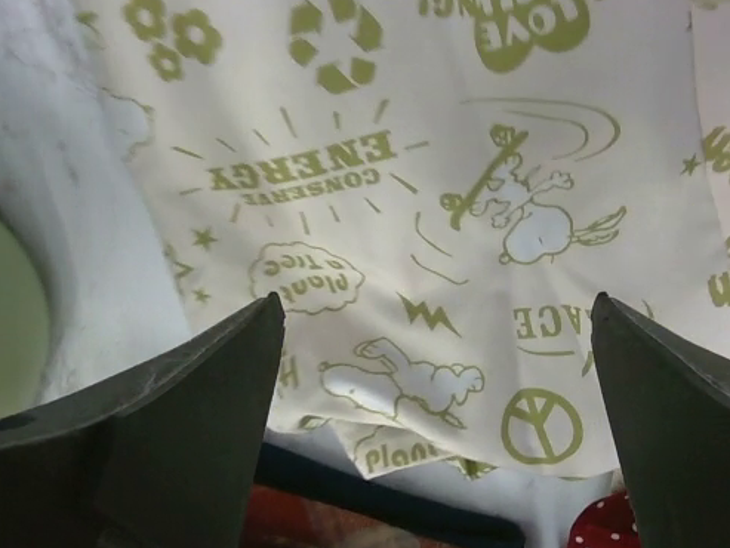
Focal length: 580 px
In the image, should the cream printed cloth at (437, 110) move up or down to reach the navy garment at (490, 539)?
A: up
B: down
Answer:
B
Toward the navy garment at (490, 539): does the cream printed cloth at (437, 110) go closer to the camera or farther from the camera?
A: farther
B: closer
Answer:
A
To line up with the navy garment at (490, 539), should the gripper head left or head right?
A: left
B: right
Answer:
B
